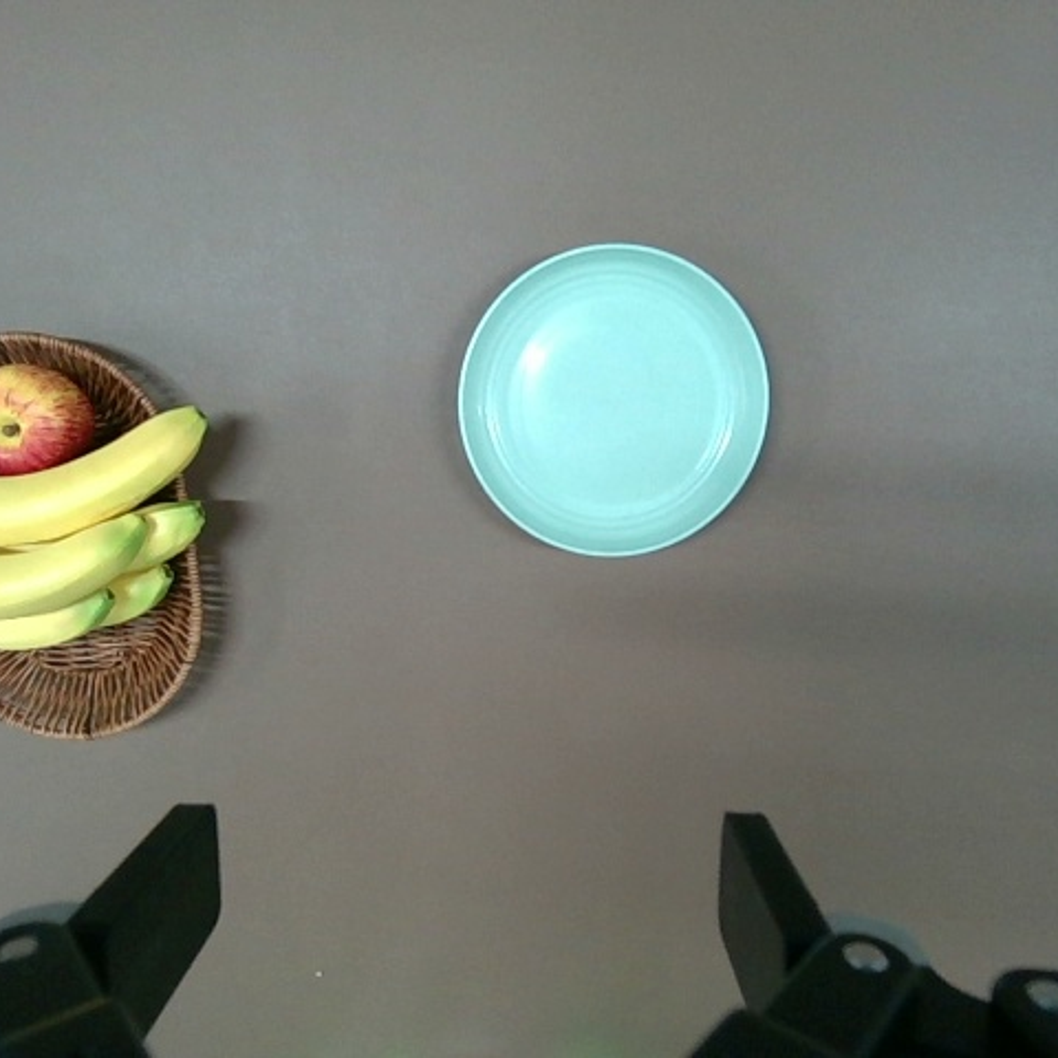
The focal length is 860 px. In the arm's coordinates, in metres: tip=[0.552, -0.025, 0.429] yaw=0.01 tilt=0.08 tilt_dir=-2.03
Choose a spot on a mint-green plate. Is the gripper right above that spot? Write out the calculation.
Mint-green plate: pixel (613, 380)
Going straight down, the gripper lands at: (530, 537)
Offset right in the picture: about 0.057 m
Offset up in the picture: about 0.101 m
Picture right, in the arm's axes = (cos(yaw), sin(yaw)) = (cos(0.01), sin(0.01)) = (1.000, 0.010)
Picture up, in the arm's axes = (-sin(yaw), cos(yaw)) = (-0.010, 1.000)
Move = offset right * picture right + offset up * picture up = 0.057 * (1.000, 0.010) + 0.101 * (-0.010, 1.000) = (0.056, 0.102) m
Goal = tip + move = (0.552, -0.025) + (0.056, 0.102) = (0.608, 0.077) m
Distance to move = sqrt(0.056^2 + 0.102^2) = 0.116 m
Lined up (within 0.02 m)? 0.116 >= 0.02, so no
